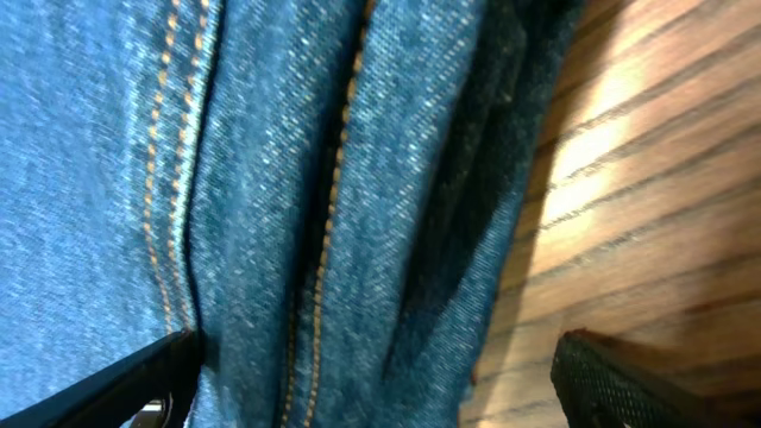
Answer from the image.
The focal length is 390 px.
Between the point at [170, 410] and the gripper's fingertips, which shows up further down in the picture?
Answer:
the point at [170, 410]
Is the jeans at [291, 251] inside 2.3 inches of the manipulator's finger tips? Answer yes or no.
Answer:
yes
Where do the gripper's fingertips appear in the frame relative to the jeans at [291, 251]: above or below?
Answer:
below
